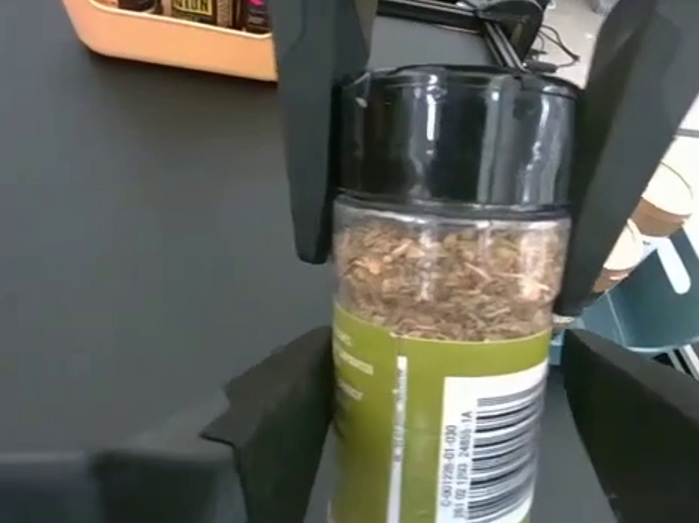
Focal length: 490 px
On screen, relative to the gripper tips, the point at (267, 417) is lower.
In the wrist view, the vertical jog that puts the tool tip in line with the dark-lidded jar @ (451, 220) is 3.6 centimeters up.
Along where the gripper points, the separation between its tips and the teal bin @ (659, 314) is 22.3 centimeters.
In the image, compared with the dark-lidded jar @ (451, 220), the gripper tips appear lower.
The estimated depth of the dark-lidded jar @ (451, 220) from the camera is 7.4 centimeters.
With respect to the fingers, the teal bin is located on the right.
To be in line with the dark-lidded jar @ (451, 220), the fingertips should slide 0.4 centimeters left.
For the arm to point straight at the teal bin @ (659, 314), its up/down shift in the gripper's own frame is 10.3 centimeters down.
